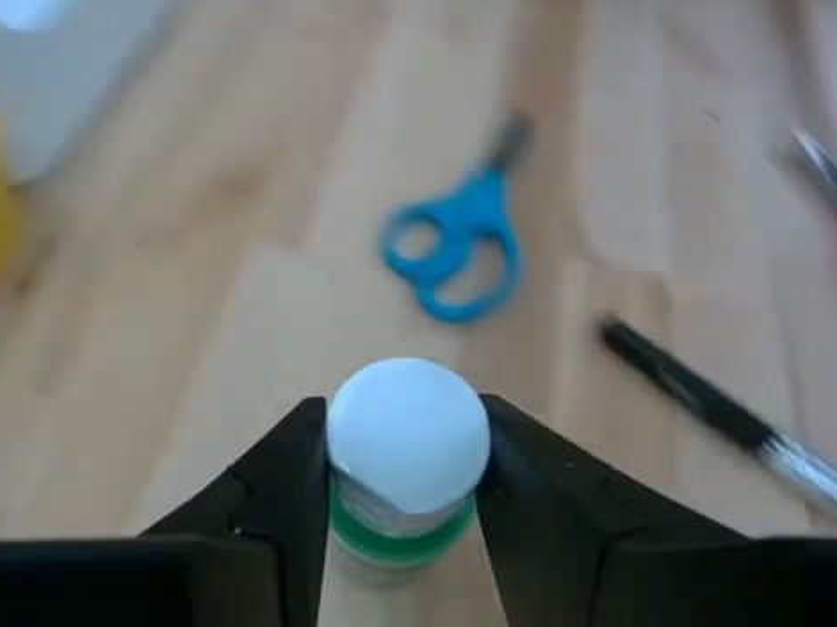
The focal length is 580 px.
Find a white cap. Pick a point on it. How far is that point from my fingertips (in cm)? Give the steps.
Where the fingertips would meet: pixel (406, 427), depth: about 11.0 cm
White cap: pixel (406, 419), depth: about 9.1 cm
Ahead = object depth - fingertip depth = 9.1 - 11.0 = -1.9 cm
Right of the fingertips: about -0.2 cm
Down from the fingertips: about -0.4 cm
Total distance = sqrt(ahead^2 + right^2 + down^2) = sqrt((-1.9)^2 + (-0.2)^2 + (-0.4)^2) = 2.0 cm
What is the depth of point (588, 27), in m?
0.329
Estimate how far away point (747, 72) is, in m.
0.312
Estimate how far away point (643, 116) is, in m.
0.291
